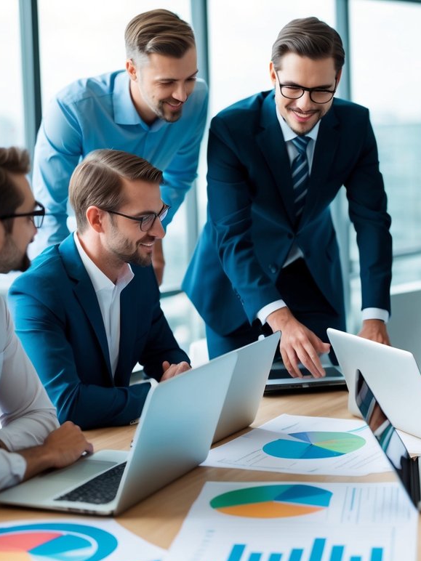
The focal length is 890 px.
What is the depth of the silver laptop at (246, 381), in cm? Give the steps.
Edge pixels: (279, 333), (213, 443)
Actual size ≈ 31.7 cm
Apparent size = √((279 - 213)² + (443 - 333)²) = 128 px
Depth = focal length × actual size / apparent size = 890 × 31.7 / 128 = 220.4 cm
